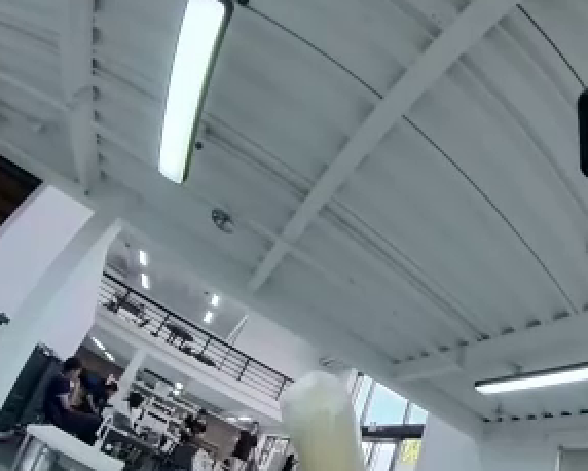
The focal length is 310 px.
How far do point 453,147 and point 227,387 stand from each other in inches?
186.25

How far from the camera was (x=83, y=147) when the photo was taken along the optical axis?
250.7 centimetres

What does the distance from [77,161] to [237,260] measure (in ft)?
5.492

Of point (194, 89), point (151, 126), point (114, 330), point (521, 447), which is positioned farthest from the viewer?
point (114, 330)

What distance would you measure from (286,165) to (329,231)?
551mm

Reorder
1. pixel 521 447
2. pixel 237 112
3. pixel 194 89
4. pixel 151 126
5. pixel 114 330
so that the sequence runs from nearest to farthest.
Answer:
pixel 194 89
pixel 237 112
pixel 151 126
pixel 521 447
pixel 114 330

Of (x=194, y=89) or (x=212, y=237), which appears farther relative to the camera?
(x=212, y=237)

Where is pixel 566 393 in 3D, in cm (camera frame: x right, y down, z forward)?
(282.5, 140.7, 220.2)

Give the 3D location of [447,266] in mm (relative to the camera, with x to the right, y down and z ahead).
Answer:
(1036, 165, 1991)

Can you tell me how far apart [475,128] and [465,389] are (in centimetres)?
299.8

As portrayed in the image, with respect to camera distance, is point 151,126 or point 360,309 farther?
point 360,309

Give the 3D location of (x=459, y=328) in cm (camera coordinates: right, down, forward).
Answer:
(140.0, 71.3, 232.7)

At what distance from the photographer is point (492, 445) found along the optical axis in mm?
3018

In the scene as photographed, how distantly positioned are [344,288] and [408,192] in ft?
3.782

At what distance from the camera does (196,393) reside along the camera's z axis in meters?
4.707

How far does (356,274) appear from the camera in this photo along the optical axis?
2.469 m

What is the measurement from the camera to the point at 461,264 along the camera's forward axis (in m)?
1.922

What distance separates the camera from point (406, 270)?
220.5cm

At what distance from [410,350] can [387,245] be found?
1456 mm

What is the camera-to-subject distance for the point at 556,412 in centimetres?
248.1

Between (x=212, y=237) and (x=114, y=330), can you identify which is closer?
(x=212, y=237)

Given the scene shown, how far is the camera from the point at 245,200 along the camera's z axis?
2410 mm

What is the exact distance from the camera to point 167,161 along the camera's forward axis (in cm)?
197.2
